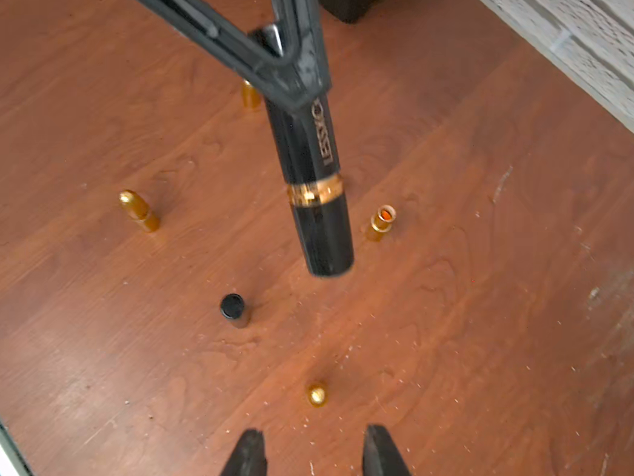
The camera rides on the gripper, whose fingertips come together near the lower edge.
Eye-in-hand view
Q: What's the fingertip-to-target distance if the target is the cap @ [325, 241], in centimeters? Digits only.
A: 7.0
